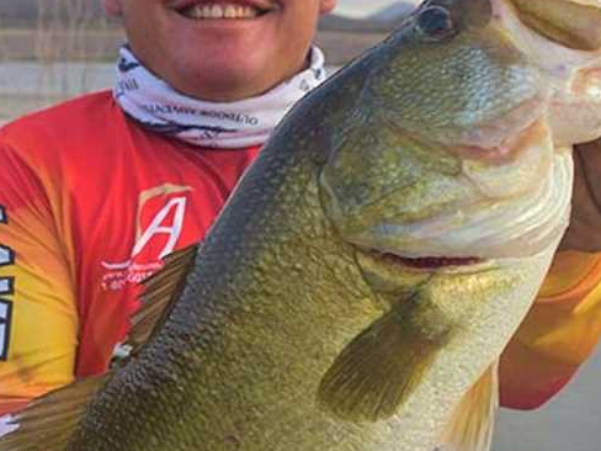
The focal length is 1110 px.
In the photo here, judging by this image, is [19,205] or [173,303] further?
[19,205]

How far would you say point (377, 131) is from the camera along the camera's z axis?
1576 millimetres

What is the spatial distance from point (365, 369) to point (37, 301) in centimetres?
80

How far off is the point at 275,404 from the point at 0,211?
35.4 inches

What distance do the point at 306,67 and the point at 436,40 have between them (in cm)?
110

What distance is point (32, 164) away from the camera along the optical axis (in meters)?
2.28

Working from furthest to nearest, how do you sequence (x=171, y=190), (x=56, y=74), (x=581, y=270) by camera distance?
1. (x=56, y=74)
2. (x=171, y=190)
3. (x=581, y=270)

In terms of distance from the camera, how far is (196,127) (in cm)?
242

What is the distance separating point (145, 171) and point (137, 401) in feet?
2.89

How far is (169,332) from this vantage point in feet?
5.29

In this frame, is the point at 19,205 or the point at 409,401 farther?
the point at 19,205

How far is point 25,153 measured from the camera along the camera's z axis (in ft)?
7.53

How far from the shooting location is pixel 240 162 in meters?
2.48

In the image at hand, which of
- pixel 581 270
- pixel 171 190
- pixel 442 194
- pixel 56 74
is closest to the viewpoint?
pixel 442 194

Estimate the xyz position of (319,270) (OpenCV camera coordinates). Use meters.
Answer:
(0.03, 0.06, 1.56)

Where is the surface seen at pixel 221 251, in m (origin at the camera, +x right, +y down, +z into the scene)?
(-0.12, 0.04, 1.61)

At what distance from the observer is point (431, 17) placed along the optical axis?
62.1 inches

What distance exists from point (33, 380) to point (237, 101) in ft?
2.73

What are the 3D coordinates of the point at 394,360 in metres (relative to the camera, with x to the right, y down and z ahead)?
(0.12, 0.18, 1.51)

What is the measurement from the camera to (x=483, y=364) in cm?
160

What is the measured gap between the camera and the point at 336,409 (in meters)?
1.54

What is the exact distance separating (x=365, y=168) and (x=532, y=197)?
227mm

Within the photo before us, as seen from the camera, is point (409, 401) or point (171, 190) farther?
point (171, 190)
